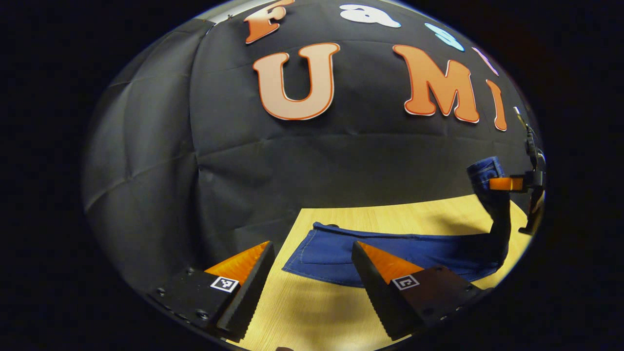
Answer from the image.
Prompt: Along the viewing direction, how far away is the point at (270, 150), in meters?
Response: 0.544

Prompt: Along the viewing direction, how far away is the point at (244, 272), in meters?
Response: 0.085

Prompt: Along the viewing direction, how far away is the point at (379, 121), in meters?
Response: 0.426

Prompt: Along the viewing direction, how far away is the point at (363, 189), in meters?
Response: 0.565

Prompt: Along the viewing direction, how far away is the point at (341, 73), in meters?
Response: 0.371

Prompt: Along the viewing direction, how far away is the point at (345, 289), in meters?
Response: 0.263

